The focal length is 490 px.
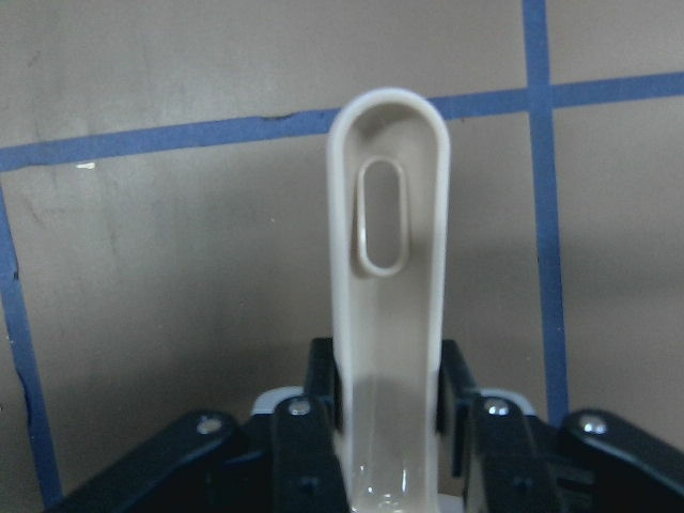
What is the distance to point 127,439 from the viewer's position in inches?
8.76

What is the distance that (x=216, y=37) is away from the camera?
209 millimetres

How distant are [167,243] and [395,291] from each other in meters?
0.114

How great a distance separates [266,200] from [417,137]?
91mm

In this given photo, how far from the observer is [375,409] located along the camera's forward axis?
0.158 metres

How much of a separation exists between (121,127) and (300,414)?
0.535 feet

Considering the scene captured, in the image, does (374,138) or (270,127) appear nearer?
(374,138)

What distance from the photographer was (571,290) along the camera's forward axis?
21.8 centimetres

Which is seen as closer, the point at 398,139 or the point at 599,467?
the point at 599,467

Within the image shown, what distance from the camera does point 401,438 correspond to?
0.156 m

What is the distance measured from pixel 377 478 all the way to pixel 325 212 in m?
0.108

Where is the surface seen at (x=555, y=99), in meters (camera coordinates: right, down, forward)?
(0.089, -0.066, 0.211)

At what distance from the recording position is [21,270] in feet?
0.709

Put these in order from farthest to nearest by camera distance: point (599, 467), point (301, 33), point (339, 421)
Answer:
point (301, 33) > point (339, 421) > point (599, 467)

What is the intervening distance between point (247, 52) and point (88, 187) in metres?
0.090

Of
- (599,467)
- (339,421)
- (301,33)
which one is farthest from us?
(301,33)

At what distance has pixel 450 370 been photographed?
13.5 cm

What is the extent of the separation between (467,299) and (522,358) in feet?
0.119

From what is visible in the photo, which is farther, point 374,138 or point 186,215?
point 186,215

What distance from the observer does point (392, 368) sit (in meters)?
0.154

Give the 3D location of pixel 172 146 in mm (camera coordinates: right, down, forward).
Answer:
(-74, -46, 212)

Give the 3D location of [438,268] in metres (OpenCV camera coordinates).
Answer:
(0.027, 0.004, 0.146)

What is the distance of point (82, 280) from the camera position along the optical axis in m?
0.217
